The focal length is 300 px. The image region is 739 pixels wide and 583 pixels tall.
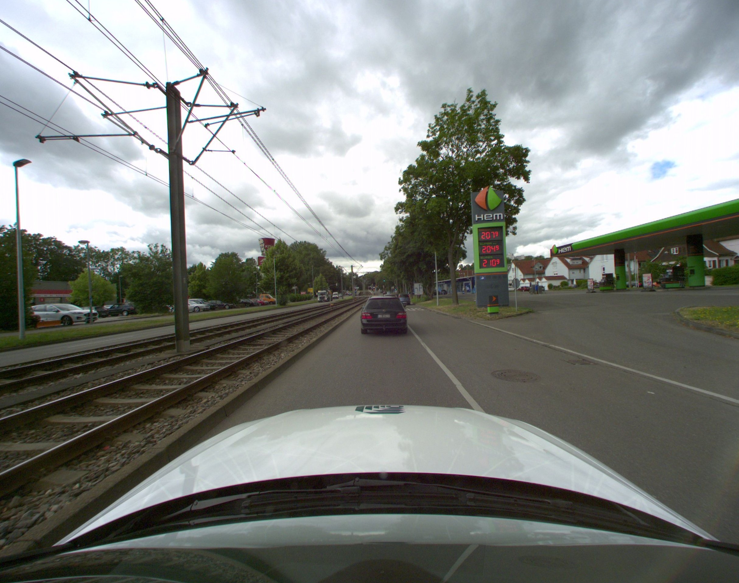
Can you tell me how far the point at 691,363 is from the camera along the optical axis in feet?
18.1

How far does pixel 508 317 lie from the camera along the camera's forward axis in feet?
49.5

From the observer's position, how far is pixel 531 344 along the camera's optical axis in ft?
27.4

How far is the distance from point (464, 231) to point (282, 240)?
1472 inches

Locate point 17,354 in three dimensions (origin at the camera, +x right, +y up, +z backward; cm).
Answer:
(-1276, -228, -1097)

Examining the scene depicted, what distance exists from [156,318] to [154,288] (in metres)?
4.92

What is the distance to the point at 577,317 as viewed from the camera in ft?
42.2

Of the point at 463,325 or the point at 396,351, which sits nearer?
the point at 396,351

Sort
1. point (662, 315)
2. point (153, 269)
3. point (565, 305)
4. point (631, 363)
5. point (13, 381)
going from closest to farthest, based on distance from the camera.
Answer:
point (631, 363)
point (13, 381)
point (662, 315)
point (565, 305)
point (153, 269)

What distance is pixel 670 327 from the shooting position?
9.13 meters

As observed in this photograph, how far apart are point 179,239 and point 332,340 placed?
5335mm

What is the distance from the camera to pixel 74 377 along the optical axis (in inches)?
243

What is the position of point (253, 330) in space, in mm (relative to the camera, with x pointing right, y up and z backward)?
(-5082, -1697, -13008)

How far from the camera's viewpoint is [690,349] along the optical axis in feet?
21.6

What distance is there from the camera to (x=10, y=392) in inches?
205

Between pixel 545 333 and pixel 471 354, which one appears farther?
pixel 545 333

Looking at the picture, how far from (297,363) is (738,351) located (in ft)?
31.2

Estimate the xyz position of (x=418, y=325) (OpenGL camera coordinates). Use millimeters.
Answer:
(2377, -1602, -14192)

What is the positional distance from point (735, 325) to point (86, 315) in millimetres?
33238

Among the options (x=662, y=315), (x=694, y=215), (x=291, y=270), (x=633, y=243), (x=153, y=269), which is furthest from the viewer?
(x=291, y=270)

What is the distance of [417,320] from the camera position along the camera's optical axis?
1664 centimetres

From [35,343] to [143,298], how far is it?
18.4 m

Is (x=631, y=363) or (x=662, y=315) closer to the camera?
(x=631, y=363)
